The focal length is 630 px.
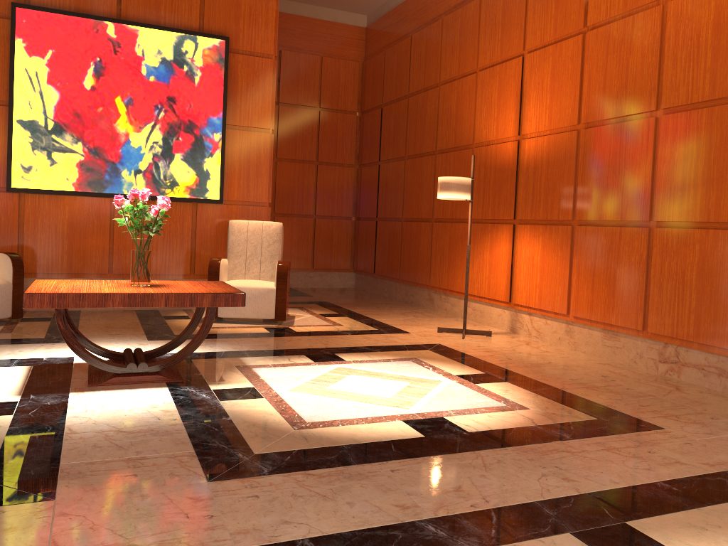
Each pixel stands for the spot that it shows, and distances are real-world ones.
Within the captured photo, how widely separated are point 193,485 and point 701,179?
3.68 m

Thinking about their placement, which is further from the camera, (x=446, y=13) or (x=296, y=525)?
(x=446, y=13)

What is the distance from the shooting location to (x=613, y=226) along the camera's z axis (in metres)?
4.90

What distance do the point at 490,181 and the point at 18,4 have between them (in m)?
4.77

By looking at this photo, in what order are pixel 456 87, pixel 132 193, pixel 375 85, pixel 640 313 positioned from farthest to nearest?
1. pixel 375 85
2. pixel 456 87
3. pixel 640 313
4. pixel 132 193

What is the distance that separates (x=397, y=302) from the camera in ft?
26.6

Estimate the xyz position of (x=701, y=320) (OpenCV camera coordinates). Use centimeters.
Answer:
(222, 48, 415)

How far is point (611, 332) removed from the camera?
4.93m

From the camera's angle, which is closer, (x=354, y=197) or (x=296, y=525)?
(x=296, y=525)

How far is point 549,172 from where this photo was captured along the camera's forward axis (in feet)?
18.3

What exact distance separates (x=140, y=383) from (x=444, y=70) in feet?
17.0

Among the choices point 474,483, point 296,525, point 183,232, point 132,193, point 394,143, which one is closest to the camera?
point 296,525

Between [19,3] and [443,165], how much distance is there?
4.54m

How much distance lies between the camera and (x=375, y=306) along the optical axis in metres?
7.65

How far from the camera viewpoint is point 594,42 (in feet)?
16.8

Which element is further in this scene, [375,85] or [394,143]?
[375,85]

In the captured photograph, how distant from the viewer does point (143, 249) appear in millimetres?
3806

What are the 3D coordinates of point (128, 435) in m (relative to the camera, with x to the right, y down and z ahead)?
(-1.03, 0.82, 2.75)

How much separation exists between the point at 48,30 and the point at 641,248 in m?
5.55

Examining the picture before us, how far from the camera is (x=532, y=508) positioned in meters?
2.21

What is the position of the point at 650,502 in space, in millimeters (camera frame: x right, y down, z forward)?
(1046, 931, 2298)

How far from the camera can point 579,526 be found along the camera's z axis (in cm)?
209

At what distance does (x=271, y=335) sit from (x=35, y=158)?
2849mm
